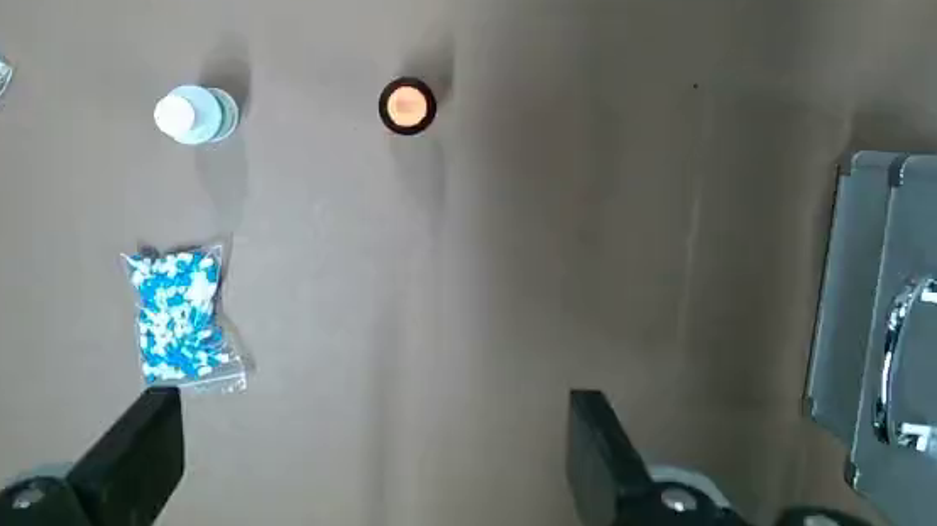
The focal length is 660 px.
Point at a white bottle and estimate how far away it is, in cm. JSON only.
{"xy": [195, 114], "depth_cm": 48.1}
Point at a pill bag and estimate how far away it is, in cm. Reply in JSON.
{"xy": [191, 350], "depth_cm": 58.3}
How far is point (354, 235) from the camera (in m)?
0.583
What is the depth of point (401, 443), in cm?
60.3
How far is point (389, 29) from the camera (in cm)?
56.3
